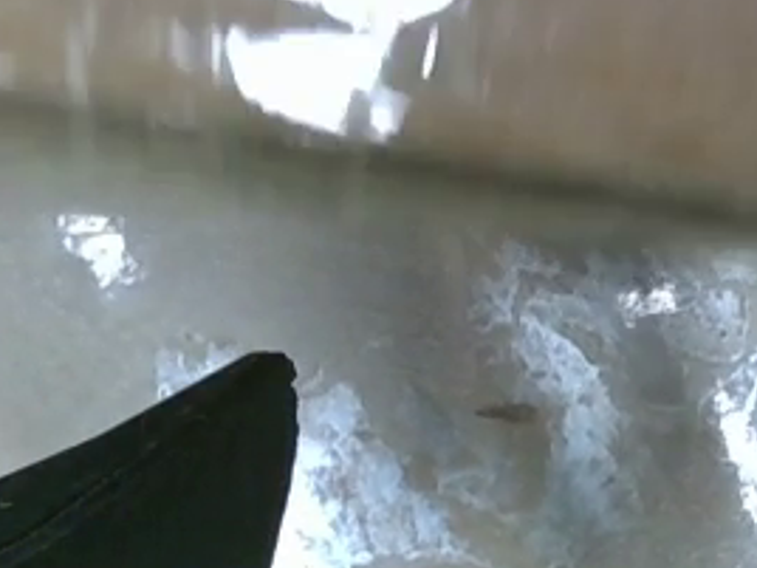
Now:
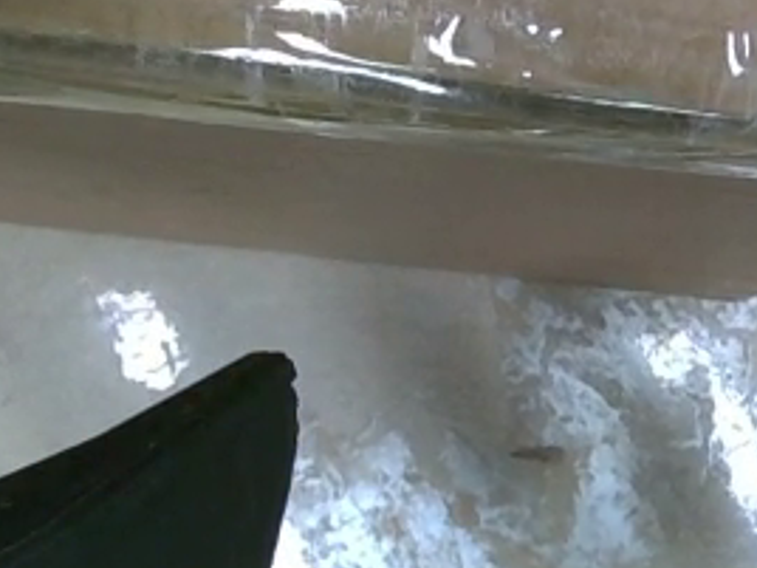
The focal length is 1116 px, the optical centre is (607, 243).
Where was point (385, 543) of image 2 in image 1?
[331, 507]
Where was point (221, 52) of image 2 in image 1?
moved
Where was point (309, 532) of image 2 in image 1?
hidden
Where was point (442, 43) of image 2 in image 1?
moved
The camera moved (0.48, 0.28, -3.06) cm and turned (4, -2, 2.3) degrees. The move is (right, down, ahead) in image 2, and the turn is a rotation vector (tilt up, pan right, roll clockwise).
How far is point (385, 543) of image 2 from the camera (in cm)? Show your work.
In image 1: (331, 507)
Lens distortion: small
Without the rotation = (331, 507) rotated by (-4, 2, -2.3) degrees = (380, 599)
Disparity in y = 599 - 543 = 56 px
Pixels from centre = 599 - 243 = 356 px
Depth = (focal length × move down - pixels from centre × move ahead) / disparity = (1116 × 0.28 - 356 × (-3.06)) / 56 = (312.48 - (-1089.36)) / 56 = 1401.84 / 56 = 25.0 cm
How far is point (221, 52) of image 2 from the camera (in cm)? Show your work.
In image 1: it moved, so can't triangulate
Depth ≈ 8.1 cm
